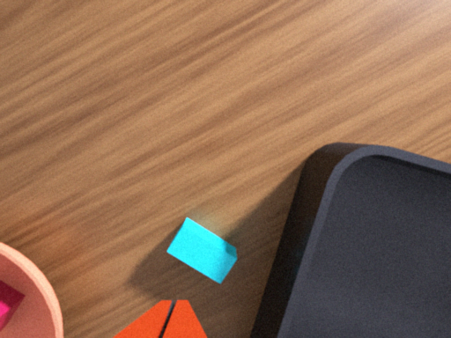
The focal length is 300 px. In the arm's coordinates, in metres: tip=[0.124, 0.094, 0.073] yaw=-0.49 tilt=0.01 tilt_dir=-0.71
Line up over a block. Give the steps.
Block: at (203, 251)
Where the gripper would land: (199, 217)
Gap right in the picture ≈ 0.003 m
Gap up in the picture ≈ -0.019 m
Picture right, in the arm's axes = (cos(yaw), sin(yaw)) = (cos(-0.49), sin(-0.49)) = (0.882, -0.471)
Picture up, in the arm's axes = (-sin(yaw), cos(yaw)) = (0.471, 0.882)
Move = gap right × picture right + gap up × picture up = 0.003 × (0.882, -0.471) + (-0.019) × (0.471, 0.882) = (-0.006, -0.018) m
New position = tip + move = (0.124, 0.094) + (-0.006, -0.018) = (0.118, 0.076) m
Distance to move = √((-0.006)² + (-0.018)²) = 0.019 m
Lined up already (within 0.02 m)? 0.019 < 0.02, so yes
